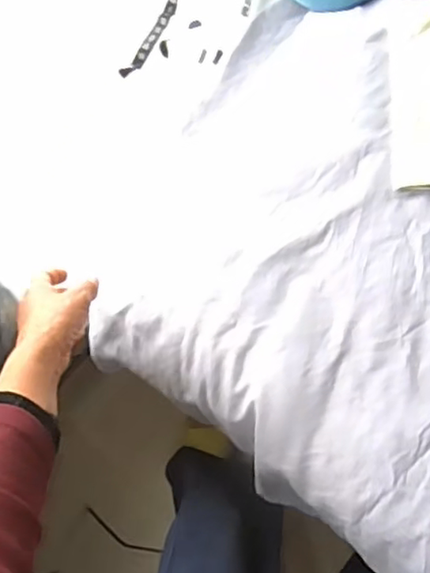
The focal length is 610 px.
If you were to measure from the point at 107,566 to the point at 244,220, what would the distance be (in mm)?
1112

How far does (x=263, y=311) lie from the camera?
2.188ft

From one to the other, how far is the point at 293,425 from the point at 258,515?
12.87 inches

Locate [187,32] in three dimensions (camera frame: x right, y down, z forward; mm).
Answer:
(-30, -312, 824)

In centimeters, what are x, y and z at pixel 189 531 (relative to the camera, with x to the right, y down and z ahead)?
(-3.5, 34.3, 82.5)

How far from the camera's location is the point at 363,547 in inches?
26.97

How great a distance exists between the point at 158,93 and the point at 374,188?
1.045ft

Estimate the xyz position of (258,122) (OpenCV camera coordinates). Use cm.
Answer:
(5.6, -19.3, 76.9)

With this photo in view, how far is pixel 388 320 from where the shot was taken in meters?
0.662

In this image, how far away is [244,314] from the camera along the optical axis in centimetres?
66.7

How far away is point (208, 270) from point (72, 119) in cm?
29.3

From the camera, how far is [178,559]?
0.754 meters

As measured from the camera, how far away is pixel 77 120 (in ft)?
2.710

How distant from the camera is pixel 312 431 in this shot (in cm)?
66.1

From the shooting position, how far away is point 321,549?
1.234 m

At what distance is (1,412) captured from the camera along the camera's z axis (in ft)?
1.438

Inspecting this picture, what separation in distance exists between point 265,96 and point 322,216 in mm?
196

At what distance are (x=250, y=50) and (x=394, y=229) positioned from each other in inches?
12.86
